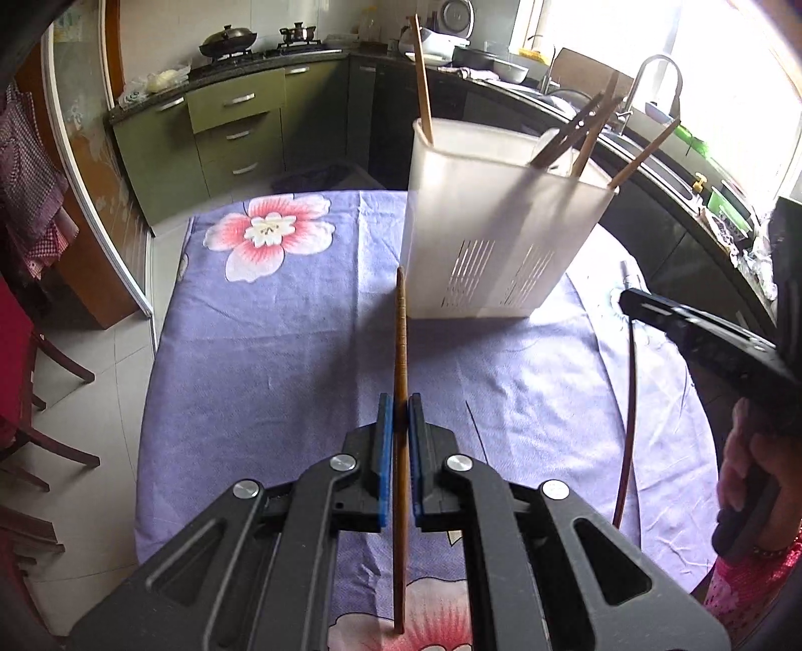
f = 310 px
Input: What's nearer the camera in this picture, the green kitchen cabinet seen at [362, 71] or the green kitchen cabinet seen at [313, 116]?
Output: The green kitchen cabinet seen at [362, 71]
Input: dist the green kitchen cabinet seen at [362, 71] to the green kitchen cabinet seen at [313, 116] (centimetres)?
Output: Approx. 37.7 centimeters
